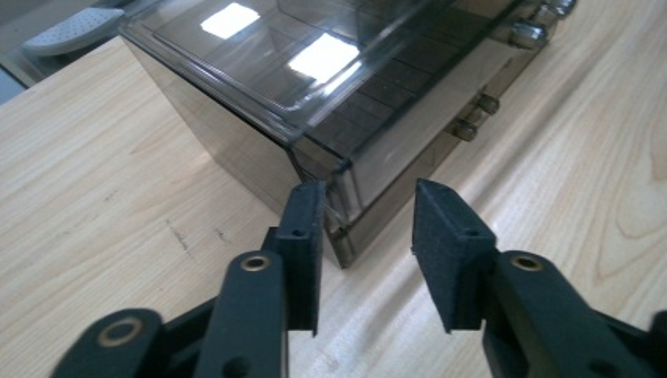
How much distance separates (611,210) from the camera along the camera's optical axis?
17.8 cm

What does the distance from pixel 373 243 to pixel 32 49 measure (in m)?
1.803

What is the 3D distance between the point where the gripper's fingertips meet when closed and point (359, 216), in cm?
4.7

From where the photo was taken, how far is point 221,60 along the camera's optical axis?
129 millimetres

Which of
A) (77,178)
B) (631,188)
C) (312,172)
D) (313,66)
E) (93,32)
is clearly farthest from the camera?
(93,32)

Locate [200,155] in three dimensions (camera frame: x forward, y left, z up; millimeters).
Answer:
(250, 98, 25)

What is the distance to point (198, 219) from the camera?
219 millimetres

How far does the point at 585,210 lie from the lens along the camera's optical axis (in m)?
0.181

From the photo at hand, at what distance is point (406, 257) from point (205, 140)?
13.7cm

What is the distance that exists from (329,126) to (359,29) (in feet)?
0.139

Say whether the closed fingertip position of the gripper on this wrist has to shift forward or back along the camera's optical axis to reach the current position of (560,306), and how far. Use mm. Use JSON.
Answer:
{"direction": "back", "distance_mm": 56}

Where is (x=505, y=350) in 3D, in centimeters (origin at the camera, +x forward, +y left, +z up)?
(6.6, -3.4, -3.2)

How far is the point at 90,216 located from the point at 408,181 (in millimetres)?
217

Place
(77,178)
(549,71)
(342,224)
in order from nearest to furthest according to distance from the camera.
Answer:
(342,224) < (549,71) < (77,178)

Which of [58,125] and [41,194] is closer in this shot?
[41,194]

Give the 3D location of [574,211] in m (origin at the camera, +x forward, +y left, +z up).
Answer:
(0.181, -0.129, -0.012)

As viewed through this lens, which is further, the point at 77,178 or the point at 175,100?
the point at 77,178

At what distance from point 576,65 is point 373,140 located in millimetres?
200

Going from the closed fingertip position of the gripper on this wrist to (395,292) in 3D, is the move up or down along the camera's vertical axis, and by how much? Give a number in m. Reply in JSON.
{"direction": "down", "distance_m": 0.045}

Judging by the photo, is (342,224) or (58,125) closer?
(342,224)

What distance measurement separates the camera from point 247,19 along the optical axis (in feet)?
0.469

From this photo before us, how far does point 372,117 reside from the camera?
0.124 metres

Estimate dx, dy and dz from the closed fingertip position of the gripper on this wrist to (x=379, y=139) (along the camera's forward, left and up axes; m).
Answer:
(0.018, -0.008, 0.027)

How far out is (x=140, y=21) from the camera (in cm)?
16.4

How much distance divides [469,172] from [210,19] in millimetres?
160

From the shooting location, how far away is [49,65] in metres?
1.449

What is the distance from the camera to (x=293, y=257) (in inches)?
2.88
